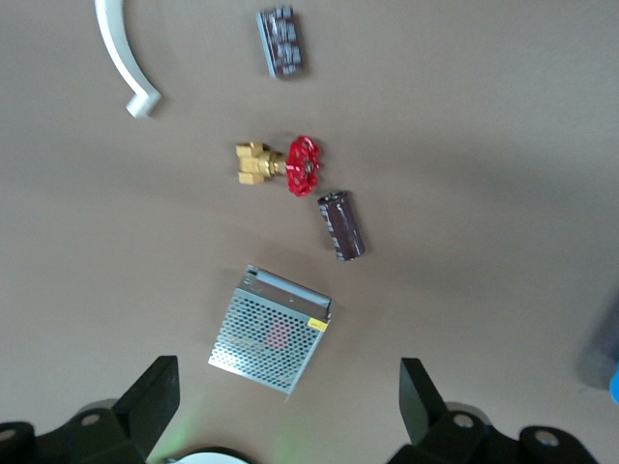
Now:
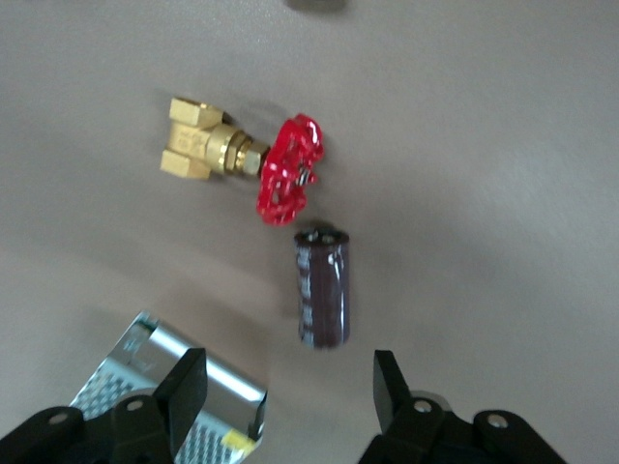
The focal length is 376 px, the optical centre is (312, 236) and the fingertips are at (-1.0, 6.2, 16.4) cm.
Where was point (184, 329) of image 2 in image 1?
[273, 271]
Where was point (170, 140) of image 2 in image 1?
[240, 167]
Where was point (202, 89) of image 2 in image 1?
[249, 135]
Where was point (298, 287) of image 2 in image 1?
[326, 228]
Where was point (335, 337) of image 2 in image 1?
[353, 250]
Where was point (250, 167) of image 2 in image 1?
[282, 170]
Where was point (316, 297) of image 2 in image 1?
[336, 230]
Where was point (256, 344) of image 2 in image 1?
[316, 271]
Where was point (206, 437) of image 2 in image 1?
[298, 323]
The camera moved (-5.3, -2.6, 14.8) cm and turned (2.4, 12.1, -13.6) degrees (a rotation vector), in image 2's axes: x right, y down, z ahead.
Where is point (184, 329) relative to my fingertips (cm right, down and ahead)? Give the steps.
Same point in image 1: (273, 271)
Lens distortion: small
Corrected for the turn = (273, 271) rotated by (-2.4, -12.1, 13.6) degrees = (180, 268)
Shift in y = 268 - 329 = -61 px
Pixels from centre = 268 - 236 = 32 px
Depth = (focal length * move down - pixels from centre * move ahead) / shift = (376 * (-2.6) - 32 * 14.8) / (-61) = (-977.6 - 473.6) / (-61) = -1451.2 / (-61) = 23.8 cm
Right of the camera = (x - centre x) * depth / focal length = (184 - 312) * 23.8 / 376 = -8.1 cm
Down from the camera = (y - centre y) * depth / focal length = (329 - 236) * 23.8 / 376 = 5.9 cm
Offset = (right, down, depth) - fingertips = (-8.1, 5.9, 23.8) - (-1.0, 6.2, 16.4) = (-7.1, -0.3, 7.4) cm
Is that point where the fingertips would close? no
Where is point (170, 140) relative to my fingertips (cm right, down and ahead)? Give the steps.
Same point in image 1: (240, 167)
Lens distortion: small
Corrected for the turn = (240, 167) rotated by (-2.4, -12.1, 13.6) degrees = (173, 154)
Shift in y = 154 - 140 = 14 px
Pixels from centre = 154 - 236 = -82 px
Depth = (focal length * move down - pixels from centre * move ahead) / shift = (376 * (-2.6) - (-82) * 14.8) / 14 = (-977.6 - (-1213.6)) / 14 = 236 / 14 = 16.9 cm
Right of the camera = (x - centre x) * depth / focal length = (170 - 312) * 16.9 / 376 = -6.4 cm
Down from the camera = (y - centre y) * depth / focal length = (140 - 236) * 16.9 / 376 = -4.3 cm
Offset = (right, down, depth) - fingertips = (-6.4, -4.3, 16.9) - (-1.0, 6.2, 16.4) = (-5.4, -10.5, 0.5) cm
Is that point where the fingertips would close? no
